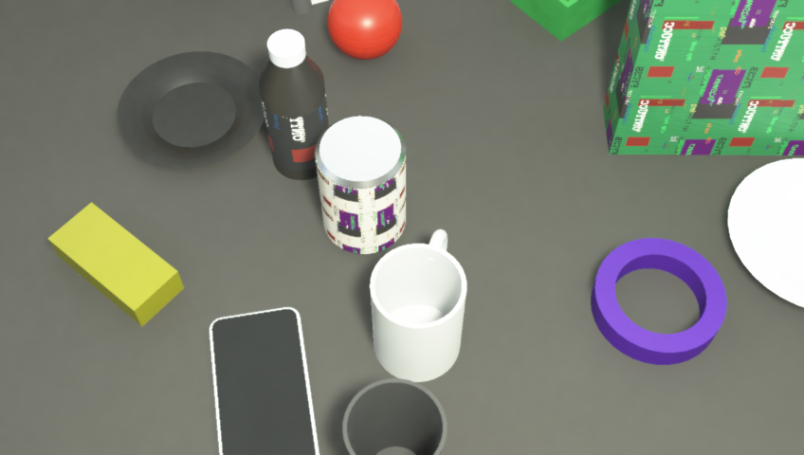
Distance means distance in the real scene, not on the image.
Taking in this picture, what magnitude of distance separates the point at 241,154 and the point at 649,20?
0.39 metres

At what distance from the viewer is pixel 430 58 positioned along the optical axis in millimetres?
1001

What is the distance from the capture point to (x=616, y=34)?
101.8 cm

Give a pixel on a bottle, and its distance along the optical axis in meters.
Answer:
(293,105), 0.829 meters

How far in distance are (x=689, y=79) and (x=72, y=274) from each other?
0.56 meters

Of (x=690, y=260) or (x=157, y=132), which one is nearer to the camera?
(x=690, y=260)

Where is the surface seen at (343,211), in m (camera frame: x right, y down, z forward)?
(-0.048, -0.013, 0.820)

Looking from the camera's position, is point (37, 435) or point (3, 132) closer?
point (37, 435)

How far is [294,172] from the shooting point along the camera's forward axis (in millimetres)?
911

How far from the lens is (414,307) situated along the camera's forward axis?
0.84m

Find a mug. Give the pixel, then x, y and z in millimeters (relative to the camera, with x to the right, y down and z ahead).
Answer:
(418, 299), at (14, 61, 836)

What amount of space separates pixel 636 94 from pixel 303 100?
28.8cm

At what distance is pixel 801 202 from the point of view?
2.955 ft

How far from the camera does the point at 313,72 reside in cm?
82.9

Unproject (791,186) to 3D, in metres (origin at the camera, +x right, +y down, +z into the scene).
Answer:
(0.355, -0.038, 0.903)

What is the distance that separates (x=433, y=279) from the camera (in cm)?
80.2

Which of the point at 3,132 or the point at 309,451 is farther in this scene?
the point at 3,132

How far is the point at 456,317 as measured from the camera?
744 millimetres

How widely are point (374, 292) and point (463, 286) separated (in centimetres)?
6.7
